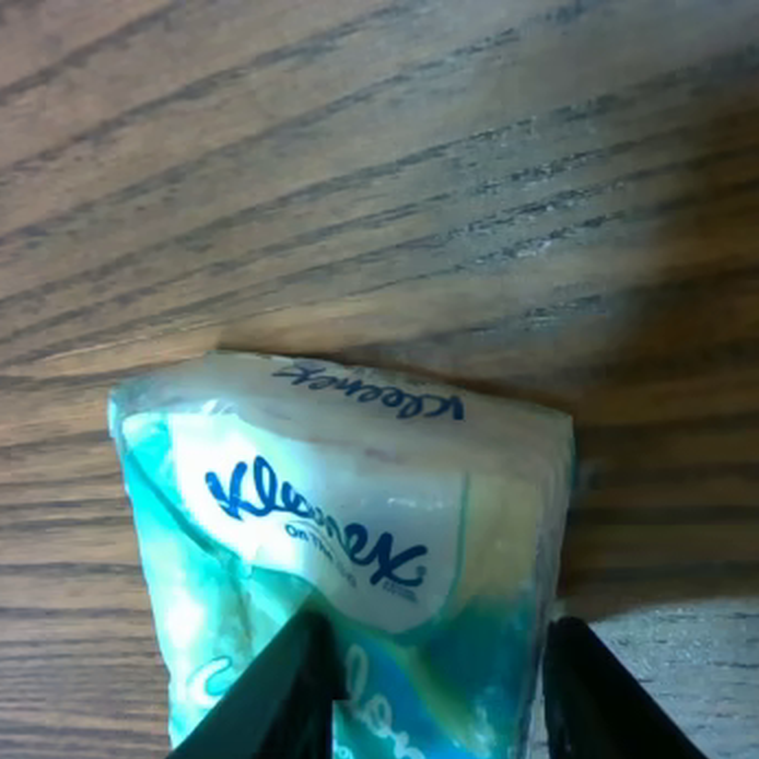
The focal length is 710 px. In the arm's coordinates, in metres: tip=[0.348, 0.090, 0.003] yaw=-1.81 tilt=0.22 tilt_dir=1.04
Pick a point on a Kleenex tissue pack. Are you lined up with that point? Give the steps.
Kleenex tissue pack: pixel (346, 491)
Where the gripper would land: (457, 650)
Gap right in the image ≈ -0.012 m
Gap up in the image ≈ 0.027 m
Image right, in the arm's axes = (cos(yaw), sin(yaw)) = (cos(-1.81), sin(-1.81)) = (-0.237, -0.972)
Image up, in the arm's axes = (-sin(yaw), cos(yaw)) = (0.972, -0.237)
Move = gap right × image right + gap up × image up = -0.012 × (-0.237, -0.972) + 0.027 × (0.972, -0.237) = (0.029, 0.005) m
Goal = tip + move = (0.348, 0.090) + (0.029, 0.005) = (0.377, 0.095) m
Length of the move = √(0.029² + 0.005²) = 0.029 m
Lined up (within 0.02 m)? 0.029 ≥ 0.02, so no
